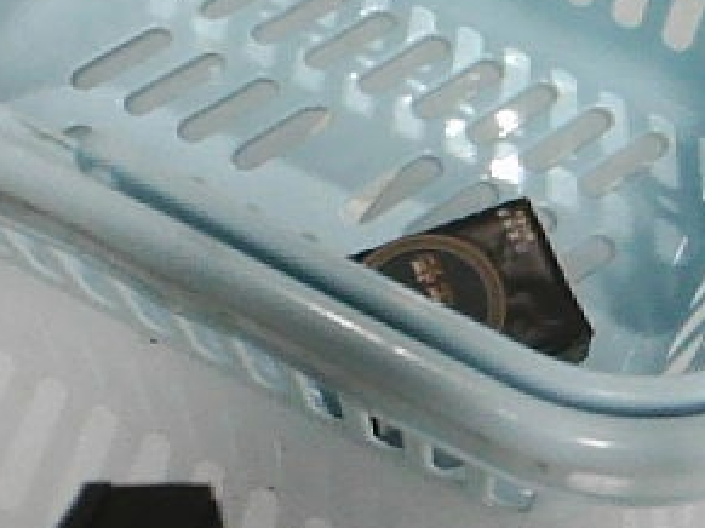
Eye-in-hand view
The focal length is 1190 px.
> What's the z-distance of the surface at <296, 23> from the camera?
17.3 inches
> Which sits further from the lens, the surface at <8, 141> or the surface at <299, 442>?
the surface at <299, 442>
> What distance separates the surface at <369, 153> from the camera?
16.3 inches
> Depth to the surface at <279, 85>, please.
16.9 inches
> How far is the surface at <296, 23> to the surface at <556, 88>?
3.9 inches
